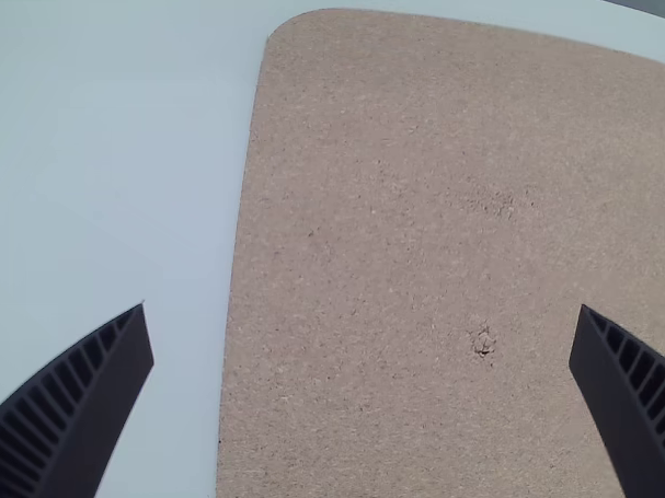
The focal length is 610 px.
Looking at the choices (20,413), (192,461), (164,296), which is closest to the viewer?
(20,413)

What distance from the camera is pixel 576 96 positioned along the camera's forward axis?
31.9 cm

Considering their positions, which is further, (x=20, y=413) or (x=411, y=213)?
(x=411, y=213)

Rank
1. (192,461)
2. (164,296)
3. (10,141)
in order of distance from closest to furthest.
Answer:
(192,461) < (164,296) < (10,141)

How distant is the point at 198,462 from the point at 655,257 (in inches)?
10.24

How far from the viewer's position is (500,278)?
0.28 m

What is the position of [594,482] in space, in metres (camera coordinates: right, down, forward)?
(0.130, 0.117, 0.257)

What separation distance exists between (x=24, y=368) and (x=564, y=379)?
0.898 feet

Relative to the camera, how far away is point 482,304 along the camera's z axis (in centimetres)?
28.1

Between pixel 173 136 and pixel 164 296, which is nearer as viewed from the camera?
pixel 164 296

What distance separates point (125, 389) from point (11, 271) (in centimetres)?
21.1

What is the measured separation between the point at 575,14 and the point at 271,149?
0.722ft

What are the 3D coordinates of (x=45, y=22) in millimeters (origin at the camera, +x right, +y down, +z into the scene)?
(-195, -153, 330)

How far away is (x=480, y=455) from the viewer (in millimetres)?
260

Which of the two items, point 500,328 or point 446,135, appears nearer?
point 500,328

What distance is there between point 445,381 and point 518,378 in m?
0.04

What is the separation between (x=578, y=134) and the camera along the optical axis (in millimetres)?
311

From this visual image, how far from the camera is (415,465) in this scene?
0.26 m

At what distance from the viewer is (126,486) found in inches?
9.95

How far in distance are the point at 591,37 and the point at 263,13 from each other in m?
0.21

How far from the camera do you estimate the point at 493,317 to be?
0.28 meters

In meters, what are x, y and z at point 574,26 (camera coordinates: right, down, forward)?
(0.154, -0.145, 0.338)

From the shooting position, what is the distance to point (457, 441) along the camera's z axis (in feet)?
0.86
